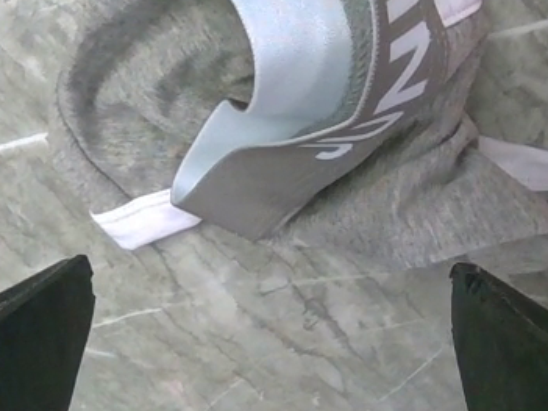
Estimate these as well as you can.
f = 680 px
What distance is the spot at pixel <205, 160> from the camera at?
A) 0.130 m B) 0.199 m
B

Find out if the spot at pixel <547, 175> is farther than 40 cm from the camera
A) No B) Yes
A

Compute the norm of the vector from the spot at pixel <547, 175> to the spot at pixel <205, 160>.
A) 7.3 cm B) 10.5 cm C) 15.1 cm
B

